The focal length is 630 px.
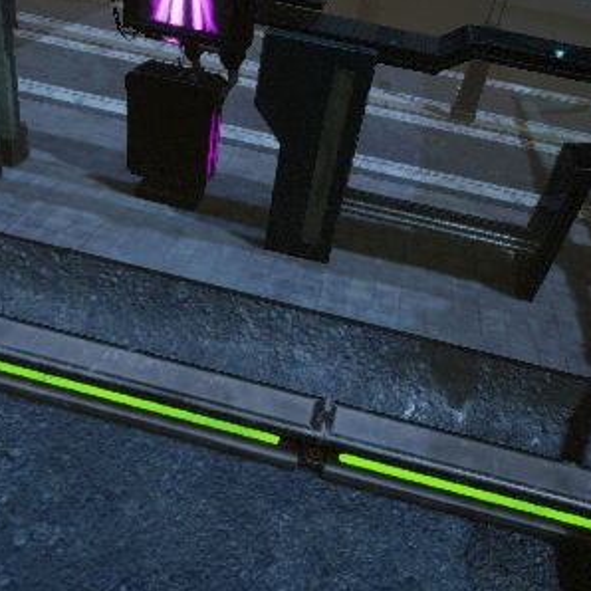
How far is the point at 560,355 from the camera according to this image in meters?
9.58

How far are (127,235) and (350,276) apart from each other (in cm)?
367

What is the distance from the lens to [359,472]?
27.3ft

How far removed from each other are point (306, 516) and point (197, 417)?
6.29 ft

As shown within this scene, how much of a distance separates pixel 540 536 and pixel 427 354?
108 inches

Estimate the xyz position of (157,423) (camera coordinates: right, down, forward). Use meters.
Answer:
(-1.84, 1.68, 8.40)

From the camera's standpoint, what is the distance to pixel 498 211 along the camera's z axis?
13.2m

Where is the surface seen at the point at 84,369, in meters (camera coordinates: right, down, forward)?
(-2.77, 0.96, 8.19)

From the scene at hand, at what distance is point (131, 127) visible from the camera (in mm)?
10422

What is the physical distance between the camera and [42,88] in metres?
14.5

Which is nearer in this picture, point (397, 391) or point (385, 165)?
point (397, 391)

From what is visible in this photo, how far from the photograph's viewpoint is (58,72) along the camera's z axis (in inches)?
607

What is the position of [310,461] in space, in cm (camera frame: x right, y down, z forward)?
(17, 215, 838)

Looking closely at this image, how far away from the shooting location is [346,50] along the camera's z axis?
8515 mm

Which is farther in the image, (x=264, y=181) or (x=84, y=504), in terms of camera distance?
(x=264, y=181)

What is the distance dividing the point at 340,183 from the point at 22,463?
5836mm

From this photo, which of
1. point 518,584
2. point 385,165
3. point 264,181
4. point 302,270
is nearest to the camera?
point 518,584

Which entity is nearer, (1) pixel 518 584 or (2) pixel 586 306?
(1) pixel 518 584

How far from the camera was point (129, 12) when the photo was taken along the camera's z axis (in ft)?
31.0

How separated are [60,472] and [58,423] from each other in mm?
798

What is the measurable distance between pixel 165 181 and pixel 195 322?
9.22 ft

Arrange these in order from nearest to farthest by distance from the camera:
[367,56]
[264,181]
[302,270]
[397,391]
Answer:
[367,56]
[397,391]
[302,270]
[264,181]

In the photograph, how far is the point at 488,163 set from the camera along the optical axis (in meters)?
15.2
